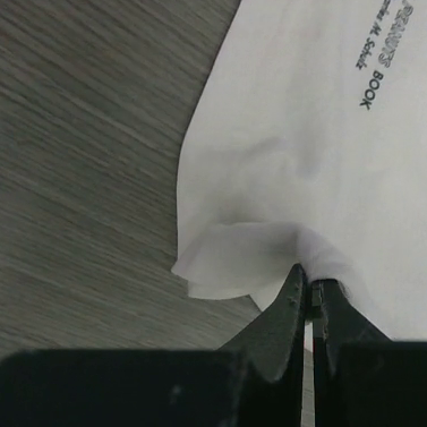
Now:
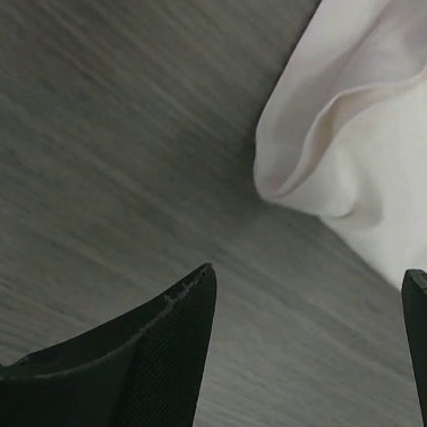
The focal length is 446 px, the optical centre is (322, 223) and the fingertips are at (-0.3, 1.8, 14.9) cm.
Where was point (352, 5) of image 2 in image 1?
[275, 1]
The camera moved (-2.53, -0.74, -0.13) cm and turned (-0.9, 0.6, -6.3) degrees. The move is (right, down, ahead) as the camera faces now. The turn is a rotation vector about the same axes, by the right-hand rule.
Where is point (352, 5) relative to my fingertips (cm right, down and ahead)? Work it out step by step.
In image 1: (275, 1)
Lens distortion: small
Corrected for the turn = (275, 1) rotated by (0.9, -0.6, 6.3) degrees = (295, -12)
Disparity in x = 295 - 352 = -57 px
Pixels from centre = 295 - 322 = -27 px
Depth = (focal length * move right - pixels from centre * move ahead) / disparity = (446 * (-2.53) - (-27) * (-0.13)) / (-57) = (-1128.38 - 3.51) / (-57) = -1131.89 / (-57) = 19.9 cm
Right of the camera = (x - centre x) * depth / focal length = (352 - 322) * 19.9 / 446 = 1.3 cm
Down from the camera = (y - centre y) * depth / focal length = (5 - 223) * 19.9 / 446 = -9.7 cm
Offset = (right, down, depth) - fingertips = (1.3, -9.7, 19.9) - (-0.3, 1.8, 14.9) = (1.6, -11.5, 5.0) cm
If I closed now, would that point be between the fingertips? no
